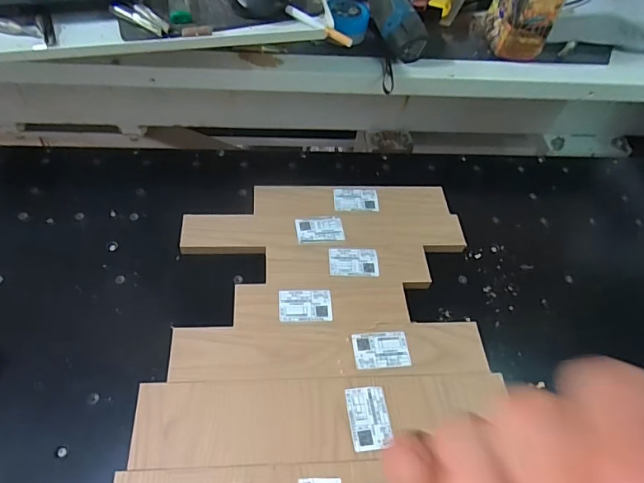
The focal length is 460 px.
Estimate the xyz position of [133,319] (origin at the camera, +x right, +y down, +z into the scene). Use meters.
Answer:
(-0.218, 0.090, 0.525)

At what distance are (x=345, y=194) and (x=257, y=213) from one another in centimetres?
12.5

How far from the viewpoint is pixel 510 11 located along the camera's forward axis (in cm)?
63.2

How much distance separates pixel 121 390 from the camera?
19.03 inches

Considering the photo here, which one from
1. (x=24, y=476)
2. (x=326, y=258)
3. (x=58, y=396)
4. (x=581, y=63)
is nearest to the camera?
(x=24, y=476)

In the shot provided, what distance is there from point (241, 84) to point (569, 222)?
495 mm

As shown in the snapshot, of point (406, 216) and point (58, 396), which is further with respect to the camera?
point (406, 216)

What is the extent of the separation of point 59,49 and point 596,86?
0.68m

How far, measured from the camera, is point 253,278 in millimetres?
565

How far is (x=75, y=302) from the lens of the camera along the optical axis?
0.52m

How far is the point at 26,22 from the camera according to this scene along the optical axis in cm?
45.2

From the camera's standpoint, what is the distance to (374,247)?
598 mm

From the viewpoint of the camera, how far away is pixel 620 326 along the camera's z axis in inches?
23.05

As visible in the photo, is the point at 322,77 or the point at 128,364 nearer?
the point at 128,364

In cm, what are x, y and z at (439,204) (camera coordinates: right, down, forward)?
(16.1, -5.1, 64.4)

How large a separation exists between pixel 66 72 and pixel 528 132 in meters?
0.98

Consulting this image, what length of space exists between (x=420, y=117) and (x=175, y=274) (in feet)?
2.31

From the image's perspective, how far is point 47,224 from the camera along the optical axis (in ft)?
1.91

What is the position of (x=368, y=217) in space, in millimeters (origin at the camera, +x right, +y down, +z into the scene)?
(61, -33, 624)

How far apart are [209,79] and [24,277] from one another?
0.34m

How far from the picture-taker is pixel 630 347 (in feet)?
1.87

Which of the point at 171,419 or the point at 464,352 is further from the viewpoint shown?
the point at 464,352

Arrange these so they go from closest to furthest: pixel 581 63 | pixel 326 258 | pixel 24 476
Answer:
pixel 24 476 → pixel 326 258 → pixel 581 63
